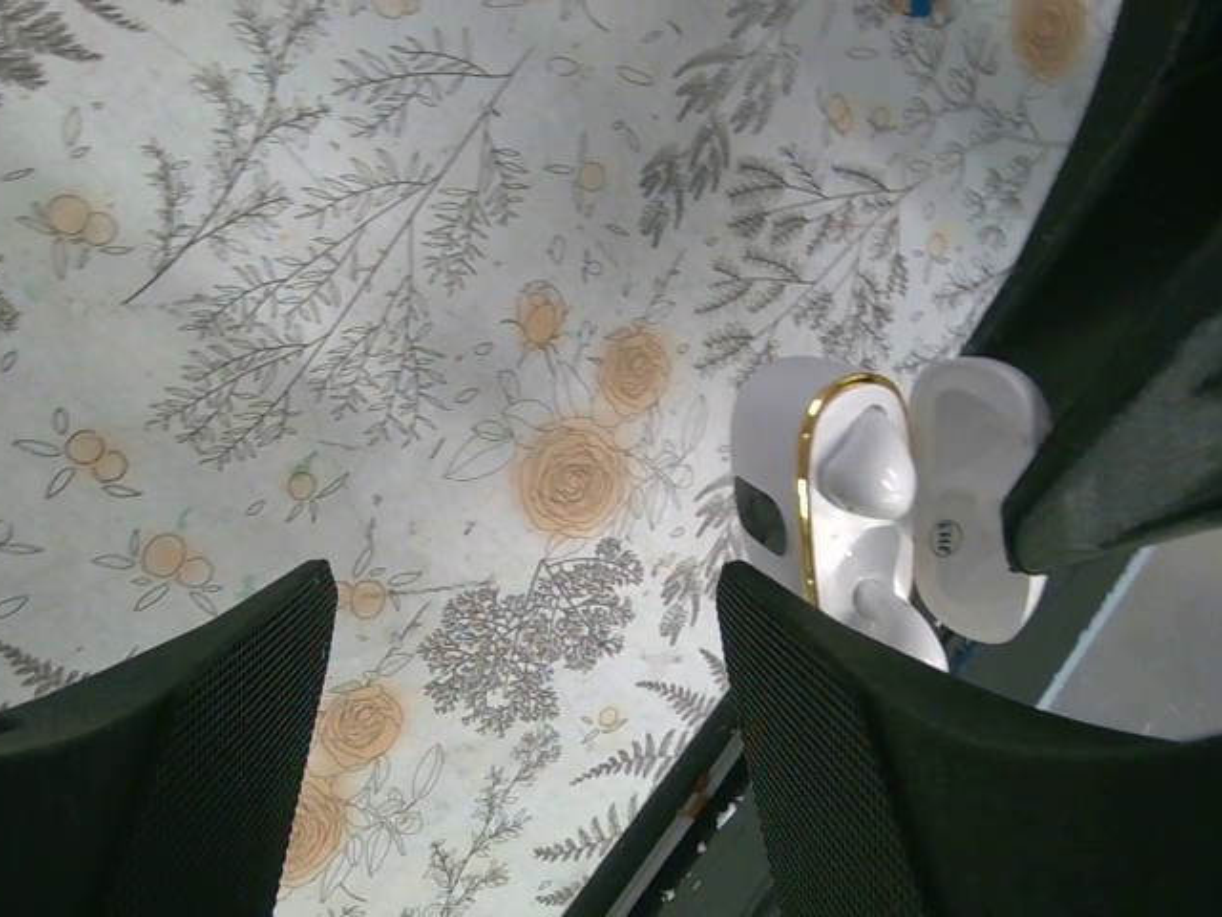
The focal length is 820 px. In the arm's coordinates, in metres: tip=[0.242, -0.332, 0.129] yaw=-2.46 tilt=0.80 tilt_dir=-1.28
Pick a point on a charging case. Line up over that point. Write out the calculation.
Charging case: at (969, 419)
Spot straight below the gripper: (397, 474)
Error right in the picture ≈ 0.062 m
Error up in the picture ≈ 0.029 m
Picture right, in the arm's axes = (cos(yaw), sin(yaw)) = (cos(-2.46), sin(-2.46)) = (-0.777, -0.630)
Picture up, in the arm's axes = (-sin(yaw), cos(yaw)) = (0.630, -0.777)
Move = error right · picture right + error up · picture up = 0.062 · (-0.777, -0.630) + 0.029 · (0.630, -0.777) = (-0.030, -0.062) m
Target = tip + move = (0.242, -0.332) + (-0.030, -0.062) = (0.212, -0.394) m
Length of the move = √((-0.030)² + (-0.062)²) = 0.069 m
Already lined up (within 0.02 m)? 0.069 ≥ 0.02, so no
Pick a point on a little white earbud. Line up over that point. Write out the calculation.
Little white earbud: at (867, 469)
Spot straight below the gripper: (397, 474)
Error right in the picture ≈ 0.044 m
Error up in the picture ≈ 0.021 m
Picture right, in the arm's axes = (cos(yaw), sin(yaw)) = (cos(-2.46), sin(-2.46)) = (-0.777, -0.630)
Picture up, in the arm's axes = (-sin(yaw), cos(yaw)) = (0.630, -0.777)
Move = error right · picture right + error up · picture up = 0.044 · (-0.777, -0.630) + 0.021 · (0.630, -0.777) = (-0.021, -0.044) m
Target = tip + move = (0.242, -0.332) + (-0.021, -0.044) = (0.221, -0.376) m
Length of the move = √((-0.021)² + (-0.044)²) = 0.049 m
Already lined up (within 0.02 m)? 0.049 ≥ 0.02, so no
